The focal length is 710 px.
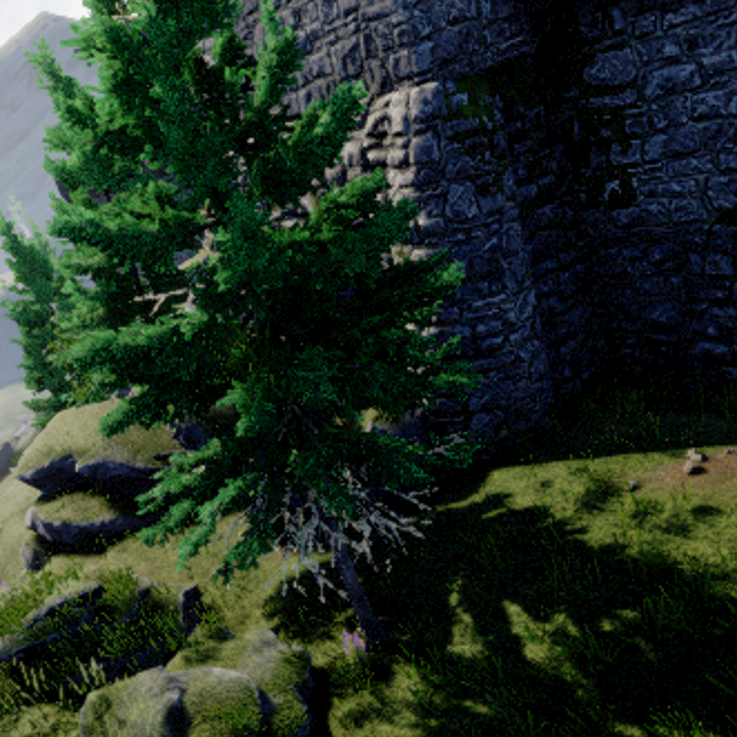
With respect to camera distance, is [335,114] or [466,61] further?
[466,61]

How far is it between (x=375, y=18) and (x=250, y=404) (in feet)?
39.5

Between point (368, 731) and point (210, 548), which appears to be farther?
point (210, 548)

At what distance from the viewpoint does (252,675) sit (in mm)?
11618

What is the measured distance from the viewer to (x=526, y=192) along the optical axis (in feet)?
57.4

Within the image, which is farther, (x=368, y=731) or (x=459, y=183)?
(x=459, y=183)

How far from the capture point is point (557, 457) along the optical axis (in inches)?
607

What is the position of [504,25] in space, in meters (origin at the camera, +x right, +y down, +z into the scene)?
(2.85, -7.44, 17.31)

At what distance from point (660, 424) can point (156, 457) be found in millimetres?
13332

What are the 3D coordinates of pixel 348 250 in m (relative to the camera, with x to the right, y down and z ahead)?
(-0.30, -1.37, 8.86)

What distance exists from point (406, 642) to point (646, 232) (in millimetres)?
11397

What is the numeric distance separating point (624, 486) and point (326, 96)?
478 inches

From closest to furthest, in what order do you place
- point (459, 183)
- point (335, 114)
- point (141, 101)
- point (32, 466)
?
point (141, 101)
point (335, 114)
point (459, 183)
point (32, 466)

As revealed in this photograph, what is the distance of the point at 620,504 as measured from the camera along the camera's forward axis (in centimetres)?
1316

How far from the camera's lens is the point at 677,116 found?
16552 millimetres

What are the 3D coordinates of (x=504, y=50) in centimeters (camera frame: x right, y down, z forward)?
(288, -697, 1741)

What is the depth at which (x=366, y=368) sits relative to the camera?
8750 mm

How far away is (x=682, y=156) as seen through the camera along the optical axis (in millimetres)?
16825

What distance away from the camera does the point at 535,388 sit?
55.1 feet

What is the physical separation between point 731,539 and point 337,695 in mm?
6714

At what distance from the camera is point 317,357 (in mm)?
8960

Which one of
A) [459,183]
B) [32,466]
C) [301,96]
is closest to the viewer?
[459,183]

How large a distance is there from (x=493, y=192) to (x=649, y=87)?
3909mm
